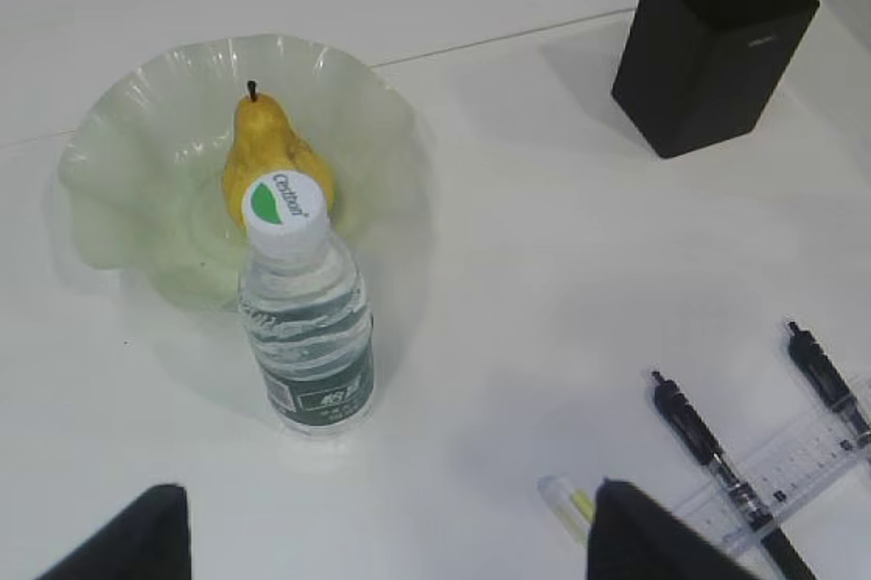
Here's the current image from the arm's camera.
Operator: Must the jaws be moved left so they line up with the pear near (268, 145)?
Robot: Yep
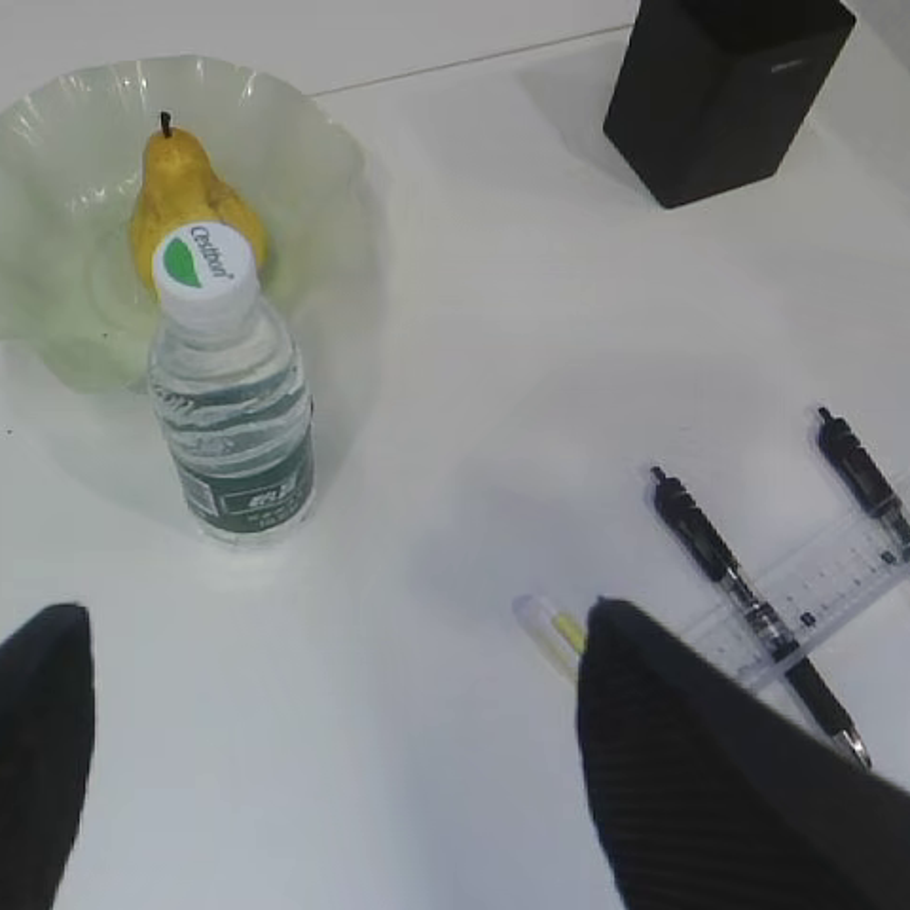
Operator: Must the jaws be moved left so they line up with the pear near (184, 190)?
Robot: Yep
